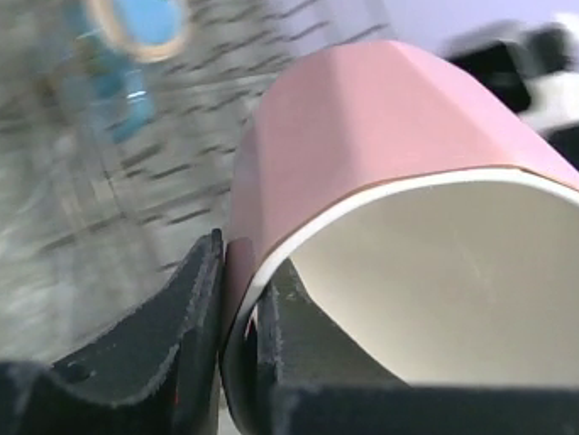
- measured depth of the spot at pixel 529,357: 16.0 cm
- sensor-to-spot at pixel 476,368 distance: 16.8 cm
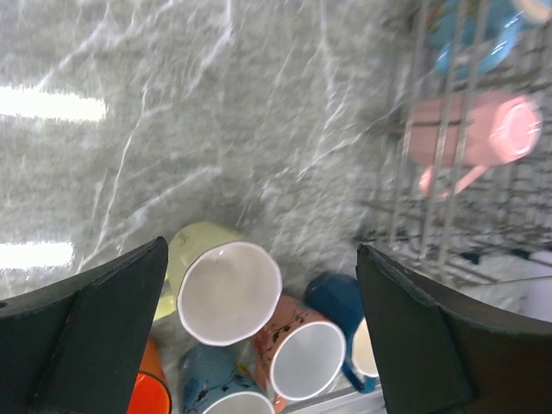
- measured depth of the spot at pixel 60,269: 30.2 cm
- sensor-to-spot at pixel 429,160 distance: 38.7 cm
